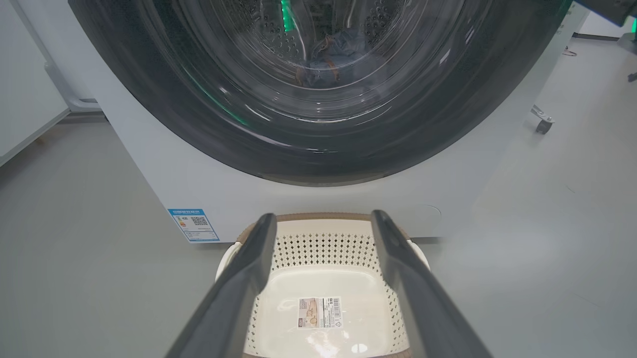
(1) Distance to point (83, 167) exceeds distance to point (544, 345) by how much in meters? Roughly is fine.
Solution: About 0.30m
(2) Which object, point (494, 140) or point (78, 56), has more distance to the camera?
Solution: Point (494, 140)
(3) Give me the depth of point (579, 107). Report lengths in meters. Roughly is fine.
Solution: About 1.16m
